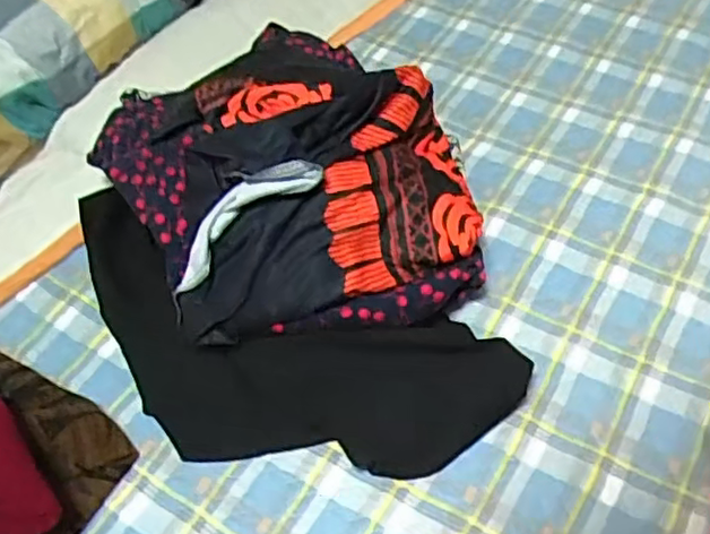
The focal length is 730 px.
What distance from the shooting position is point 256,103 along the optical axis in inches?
26.60

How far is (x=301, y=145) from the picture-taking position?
0.657 m

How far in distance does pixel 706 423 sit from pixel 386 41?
647mm

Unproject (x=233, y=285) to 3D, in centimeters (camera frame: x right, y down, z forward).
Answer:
(-10.7, 1.6, 64.4)

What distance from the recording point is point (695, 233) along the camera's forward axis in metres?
0.762

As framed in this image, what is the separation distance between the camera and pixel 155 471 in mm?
640

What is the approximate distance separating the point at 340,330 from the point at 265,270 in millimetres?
88

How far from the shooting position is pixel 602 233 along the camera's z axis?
0.766 m

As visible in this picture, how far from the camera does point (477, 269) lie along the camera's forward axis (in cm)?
68.0

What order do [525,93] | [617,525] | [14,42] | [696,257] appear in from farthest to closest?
[525,93]
[14,42]
[696,257]
[617,525]

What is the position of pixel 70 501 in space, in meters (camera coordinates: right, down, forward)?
(-0.242, 0.199, 0.621)

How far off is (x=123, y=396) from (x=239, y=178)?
23.4 cm

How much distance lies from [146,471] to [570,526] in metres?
0.360

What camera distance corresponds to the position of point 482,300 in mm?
719

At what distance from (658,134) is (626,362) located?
1.050ft

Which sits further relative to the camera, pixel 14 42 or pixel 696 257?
pixel 14 42

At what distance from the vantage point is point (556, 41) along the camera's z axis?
3.201ft

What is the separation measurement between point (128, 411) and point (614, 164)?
0.581 metres

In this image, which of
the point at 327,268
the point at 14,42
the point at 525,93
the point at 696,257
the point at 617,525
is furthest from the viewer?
the point at 525,93

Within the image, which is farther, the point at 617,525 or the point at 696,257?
the point at 696,257

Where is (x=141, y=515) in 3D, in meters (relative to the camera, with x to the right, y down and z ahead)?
(-0.181, 0.210, 0.619)

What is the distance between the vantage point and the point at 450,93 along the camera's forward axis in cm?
91.6

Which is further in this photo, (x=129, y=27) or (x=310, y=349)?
(x=129, y=27)
